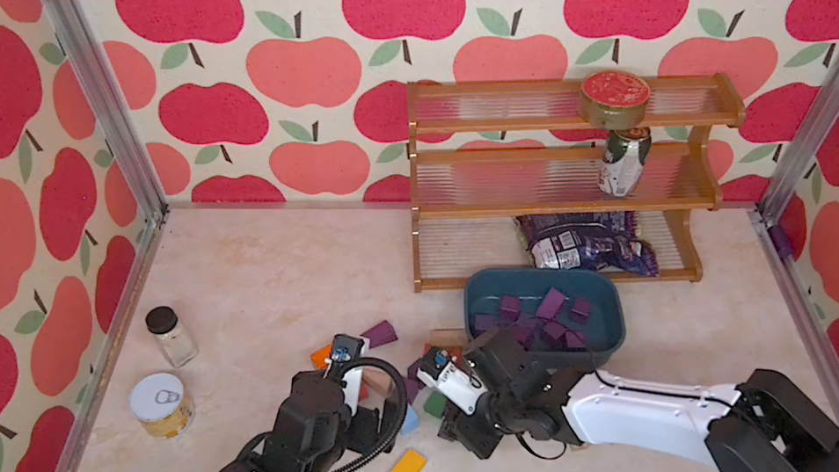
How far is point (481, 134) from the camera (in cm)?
115.8
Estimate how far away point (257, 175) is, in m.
1.226
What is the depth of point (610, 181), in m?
1.005
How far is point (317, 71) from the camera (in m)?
1.055
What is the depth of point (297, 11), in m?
0.985
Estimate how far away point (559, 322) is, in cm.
106.0
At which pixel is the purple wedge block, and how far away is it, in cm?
(382, 334), 103.7 cm
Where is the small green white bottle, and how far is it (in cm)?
(625, 154), 96.2 cm
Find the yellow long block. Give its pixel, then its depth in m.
(406, 469), 0.901 m
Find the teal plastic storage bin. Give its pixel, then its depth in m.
(565, 317), 1.064 m
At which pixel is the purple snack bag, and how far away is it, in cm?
(553, 241), 108.5 cm
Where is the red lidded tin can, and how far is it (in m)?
(618, 99), 0.905 m
